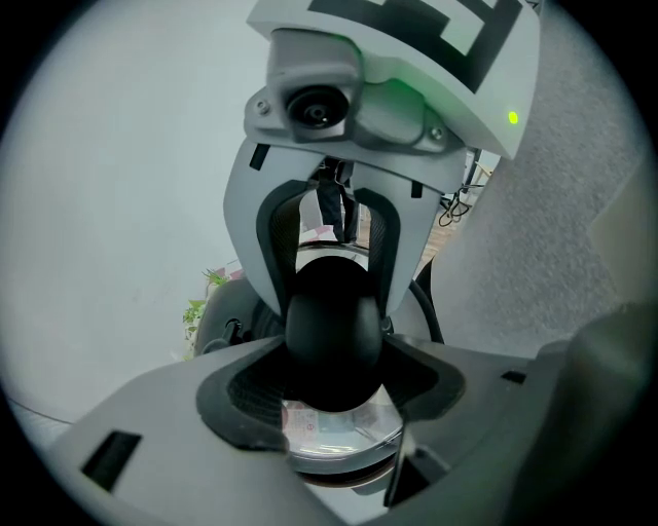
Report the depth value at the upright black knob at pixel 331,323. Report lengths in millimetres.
82 millimetres.
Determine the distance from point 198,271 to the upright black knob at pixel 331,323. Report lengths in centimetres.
73.6 centimetres.
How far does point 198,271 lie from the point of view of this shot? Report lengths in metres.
0.551 metres.
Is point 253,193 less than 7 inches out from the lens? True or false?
True.
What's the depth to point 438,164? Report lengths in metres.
0.065 metres.
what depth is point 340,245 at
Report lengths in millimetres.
175 millimetres.
